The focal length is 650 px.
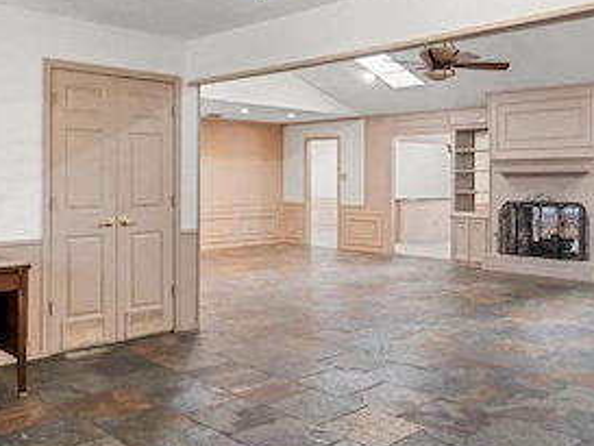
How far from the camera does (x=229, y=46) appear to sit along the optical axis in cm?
502

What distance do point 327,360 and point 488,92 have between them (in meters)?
5.68

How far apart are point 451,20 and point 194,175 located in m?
2.70

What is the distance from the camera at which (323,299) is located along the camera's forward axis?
694 cm

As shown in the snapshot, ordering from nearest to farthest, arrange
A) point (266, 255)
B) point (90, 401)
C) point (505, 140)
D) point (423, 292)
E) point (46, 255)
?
1. point (90, 401)
2. point (46, 255)
3. point (423, 292)
4. point (505, 140)
5. point (266, 255)

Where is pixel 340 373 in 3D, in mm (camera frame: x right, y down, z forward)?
(288, 984, 4358)

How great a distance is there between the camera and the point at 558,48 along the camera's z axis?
7.32m

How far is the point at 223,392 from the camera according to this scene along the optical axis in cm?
396

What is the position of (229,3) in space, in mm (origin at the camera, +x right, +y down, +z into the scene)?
(-451, -1474, 4263)

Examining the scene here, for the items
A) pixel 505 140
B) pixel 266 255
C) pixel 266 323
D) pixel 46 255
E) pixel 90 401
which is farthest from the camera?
pixel 266 255

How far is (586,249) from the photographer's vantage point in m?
8.46

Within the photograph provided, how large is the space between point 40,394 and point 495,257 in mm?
6751

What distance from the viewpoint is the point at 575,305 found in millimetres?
6605

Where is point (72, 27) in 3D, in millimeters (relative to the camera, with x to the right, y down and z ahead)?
(-1636, -1436, 4678)

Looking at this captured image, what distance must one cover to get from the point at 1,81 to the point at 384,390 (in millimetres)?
3227

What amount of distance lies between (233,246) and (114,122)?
6969mm

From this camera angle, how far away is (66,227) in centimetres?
476

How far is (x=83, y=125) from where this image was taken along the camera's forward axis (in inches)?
189

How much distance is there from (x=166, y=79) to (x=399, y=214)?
23.8ft

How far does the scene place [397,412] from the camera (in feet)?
11.9

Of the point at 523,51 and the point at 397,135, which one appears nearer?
the point at 523,51

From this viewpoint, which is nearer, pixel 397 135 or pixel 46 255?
pixel 46 255

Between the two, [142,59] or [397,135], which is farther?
[397,135]
